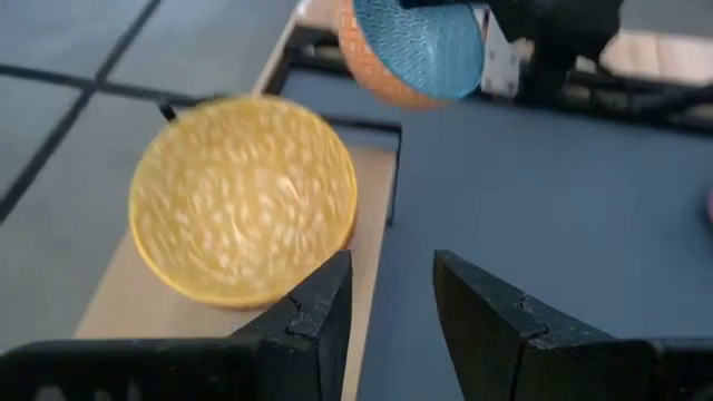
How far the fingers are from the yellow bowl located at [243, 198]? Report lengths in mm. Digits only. 144
